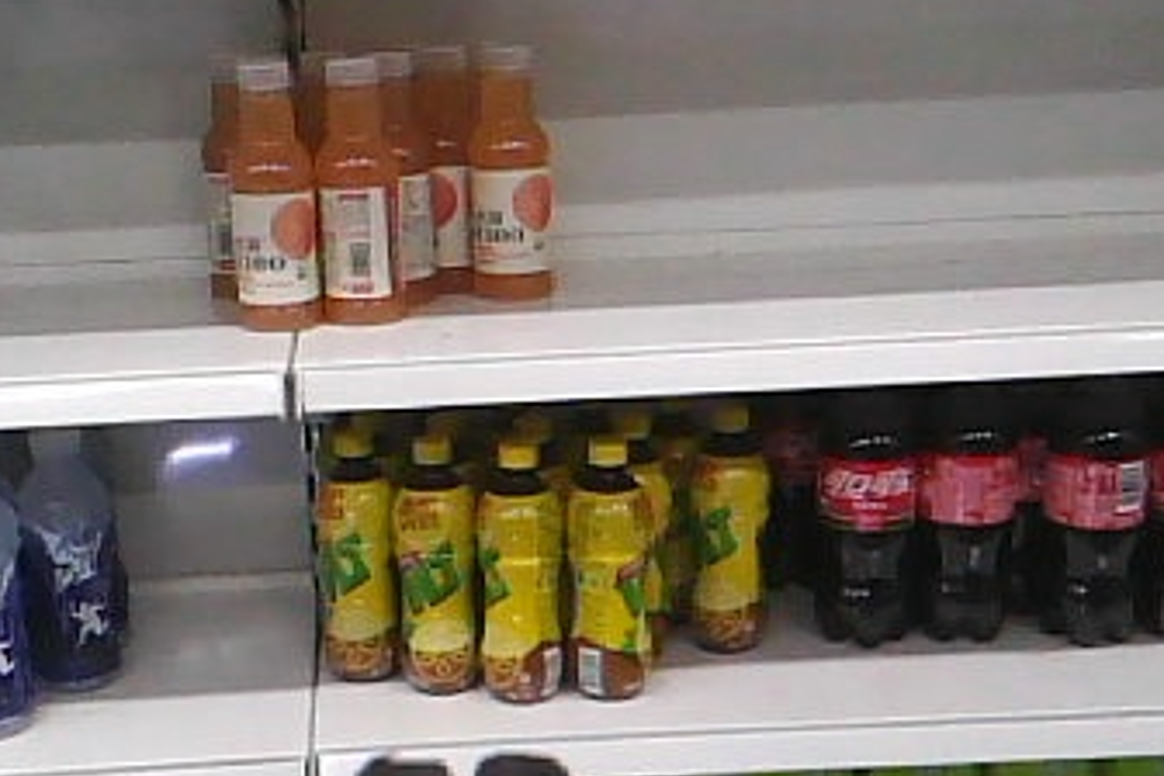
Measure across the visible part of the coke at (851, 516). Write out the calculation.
True span ≈ 6.3 cm
Edge pixels: (817, 516), (911, 518)
Span in the image = √((911 − 817)² + (518 − 516)²) = 94 px
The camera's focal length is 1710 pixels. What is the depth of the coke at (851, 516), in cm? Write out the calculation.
Distance = focal length × true span ÷ span in the image = 1710 × 6.3 ÷ 94 = 114.6 cm
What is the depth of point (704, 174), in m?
1.303
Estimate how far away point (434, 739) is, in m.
1.293
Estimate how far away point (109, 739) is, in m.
1.319
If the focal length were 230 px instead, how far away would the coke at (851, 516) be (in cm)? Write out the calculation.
Distance = focal length × true span ÷ span in the image = 230 × 6.3 ÷ 94 = 15.4 cm
